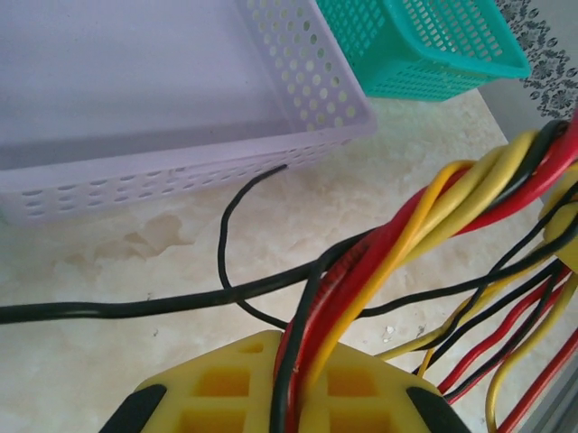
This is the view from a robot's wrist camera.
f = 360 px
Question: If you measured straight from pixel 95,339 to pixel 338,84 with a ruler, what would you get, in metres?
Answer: 0.254 m.

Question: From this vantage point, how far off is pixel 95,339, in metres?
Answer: 0.204 m.

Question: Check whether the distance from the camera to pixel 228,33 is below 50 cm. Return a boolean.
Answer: True

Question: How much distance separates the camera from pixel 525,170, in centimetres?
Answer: 5.7 cm.

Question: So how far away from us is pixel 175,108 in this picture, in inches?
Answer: 11.3 in.

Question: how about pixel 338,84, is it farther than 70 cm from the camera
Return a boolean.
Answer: False

